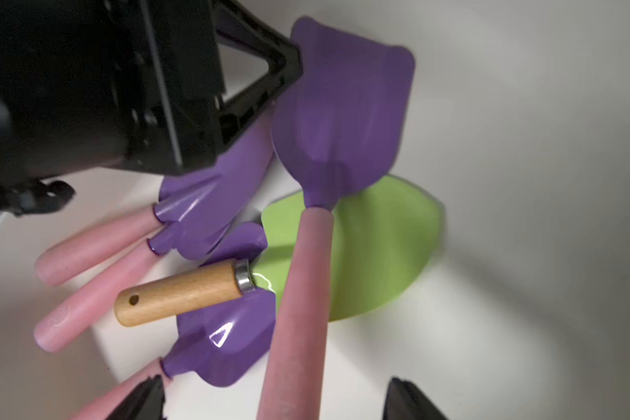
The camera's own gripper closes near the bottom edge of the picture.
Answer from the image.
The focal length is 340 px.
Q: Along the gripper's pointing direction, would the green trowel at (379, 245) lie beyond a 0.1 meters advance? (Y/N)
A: N
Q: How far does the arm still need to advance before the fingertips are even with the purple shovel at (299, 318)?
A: Approximately 0.042 meters.
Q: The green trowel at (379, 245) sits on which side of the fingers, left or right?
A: Hmm, right.
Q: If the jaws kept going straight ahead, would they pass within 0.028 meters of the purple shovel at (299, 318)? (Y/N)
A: Y
